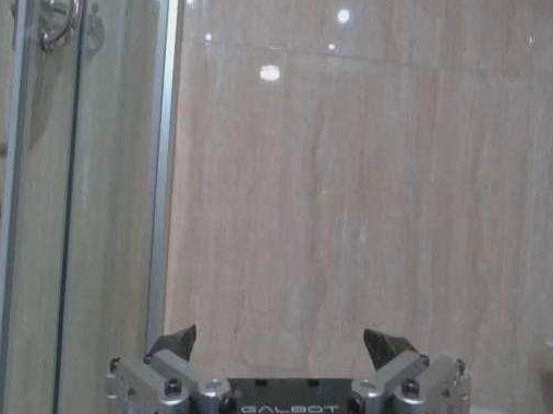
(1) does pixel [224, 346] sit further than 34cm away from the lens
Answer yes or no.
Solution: yes
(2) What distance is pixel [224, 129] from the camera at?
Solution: 88.5cm
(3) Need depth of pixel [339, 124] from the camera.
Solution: 89.6cm
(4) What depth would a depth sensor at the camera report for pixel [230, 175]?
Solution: 87.3cm
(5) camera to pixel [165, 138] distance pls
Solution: 83.3cm
